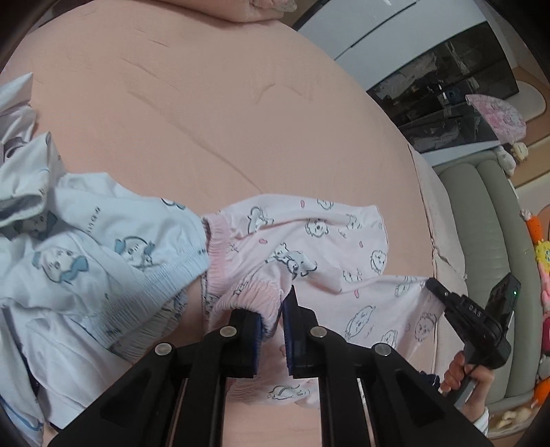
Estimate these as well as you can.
**what depth is the bed at pixel [223, 113] at**
Roughly 251 millimeters from the viewpoint.

**what depth is the point at [263, 230] at**
Roughly 223 millimeters from the viewpoint.

**what depth is the point at [299, 411] at**
Roughly 184 millimeters from the viewpoint.

**what depth is the point at [339, 154] at**
Roughly 395 millimeters from the viewpoint.

**what depth is the point at [241, 170] at**
Roughly 241 millimeters from the viewpoint.

**what depth is the point at [440, 234] at**
Roughly 727 millimeters from the viewpoint.

